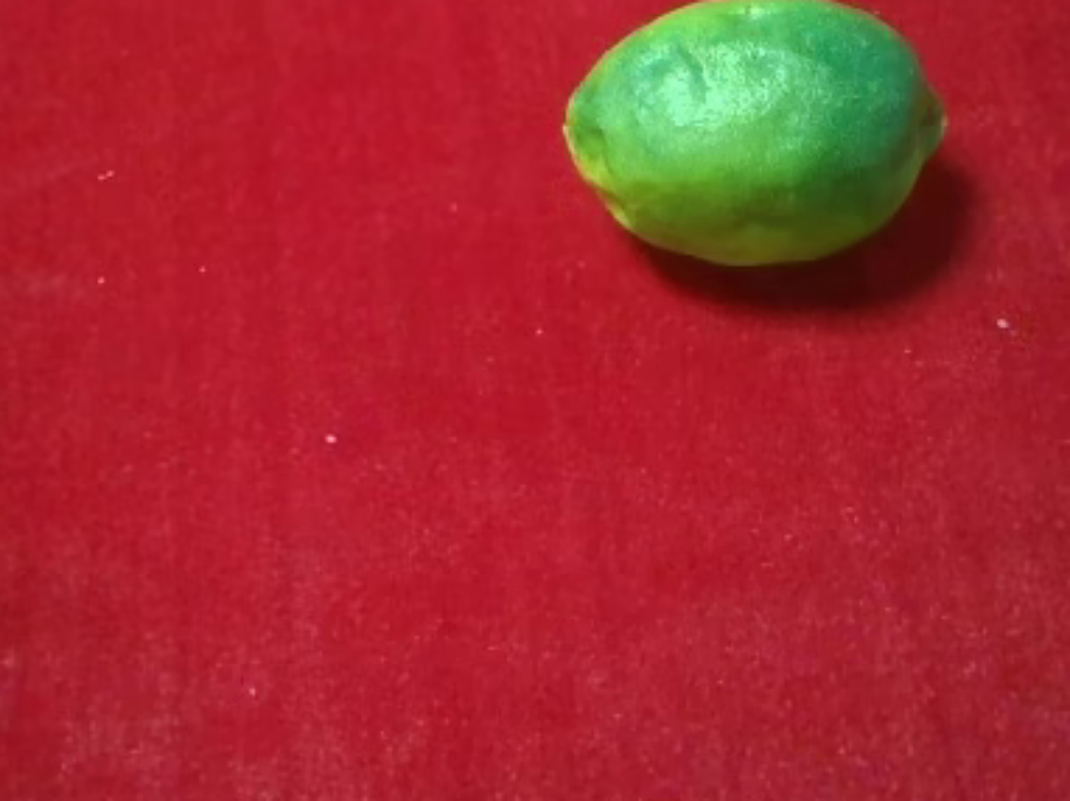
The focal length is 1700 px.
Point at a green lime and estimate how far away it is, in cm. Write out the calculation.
Position in the image: (757, 127)
Endpoints: (606, 206), (911, 53)
Apparent size = sqrt((911 - 606)**2 + (206 - 53)**2) = 341 px
Real size ~ 7.8 cm
Depth = focal length * real size / apparent size = 1700 * 7.8 / 341 = 38.9 cm
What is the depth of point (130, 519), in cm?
41.1
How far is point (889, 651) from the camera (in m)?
0.369
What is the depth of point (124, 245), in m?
0.461
